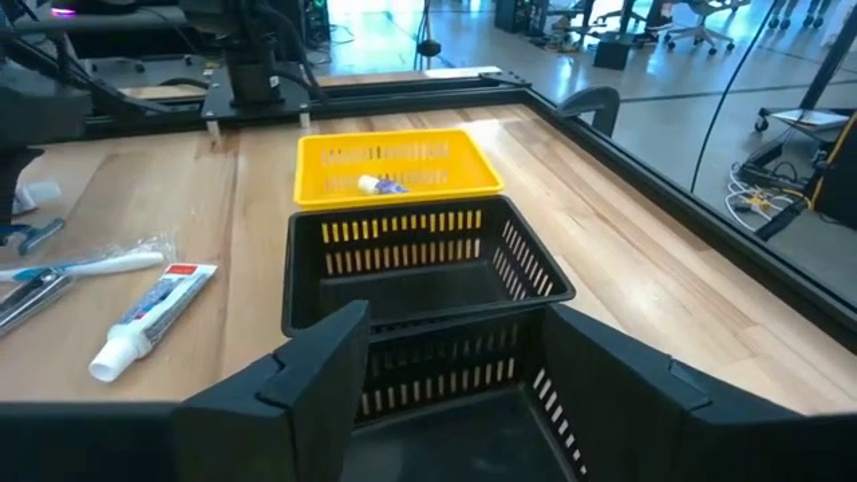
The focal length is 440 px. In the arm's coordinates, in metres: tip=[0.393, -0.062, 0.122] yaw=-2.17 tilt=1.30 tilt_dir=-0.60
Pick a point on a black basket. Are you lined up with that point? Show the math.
Black basket: at (402, 268)
Going straight down, the gripper lands: below the picture
Error right in the picture: about -0.025 m
Error up in the picture: about 0.175 m
Picture right, in the arm's axes = (cos(yaw), sin(yaw)) = (cos(-2.17), sin(-2.17)) = (-0.564, -0.826)
Picture up, in the arm's axes = (-sin(yaw), cos(yaw)) = (0.826, -0.564)
Move = error right * picture right + error up * picture up = -0.025 * (-0.564, -0.826) + 0.175 * (0.826, -0.564) = (0.159, -0.078) m
Target = tip + move = (0.393, -0.062) + (0.159, -0.078) = (0.552, -0.140) m
Length of the move = sqrt(0.159^2 + (-0.078)^2) = 0.177 m
Lined up (within 0.02 m)? 0.177 >= 0.02, so no
